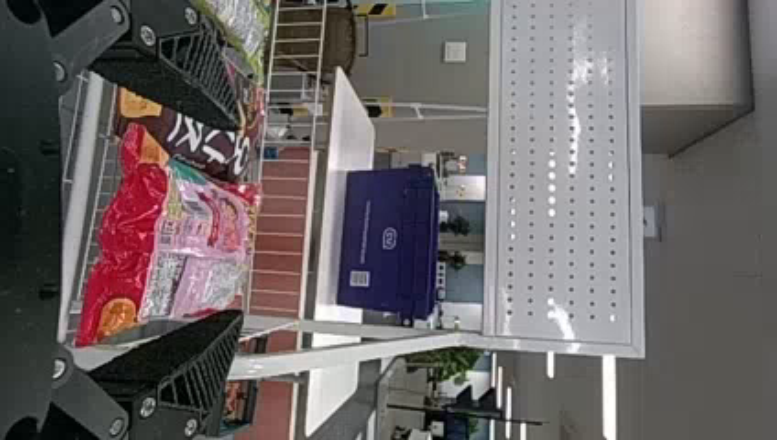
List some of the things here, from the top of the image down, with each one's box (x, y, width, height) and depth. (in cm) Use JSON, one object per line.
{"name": "white perforated metal shelf", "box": [484, 0, 159, 356], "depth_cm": 50.1}
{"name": "green snack bag", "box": [192, 0, 79, 82], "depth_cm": 48.2}
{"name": "red snack bag", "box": [75, 125, 183, 221], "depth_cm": 35.2}
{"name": "dark blue box", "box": [337, 167, 103, 154], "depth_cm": 139.1}

